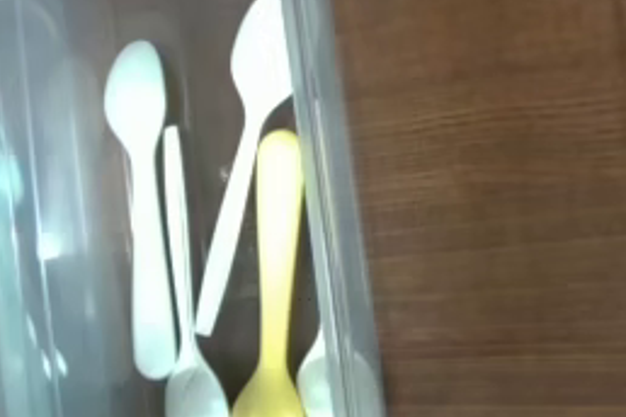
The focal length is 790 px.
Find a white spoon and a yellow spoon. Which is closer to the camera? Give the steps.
White spoon: at (137, 90), depth ≈ 37.6 cm
Yellow spoon: at (268, 410), depth ≈ 34.1 cm
Depths: 34.1 < 37.6
Answer: yellow spoon
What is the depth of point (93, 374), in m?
0.369
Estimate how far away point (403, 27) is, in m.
0.355
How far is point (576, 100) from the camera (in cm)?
33.3
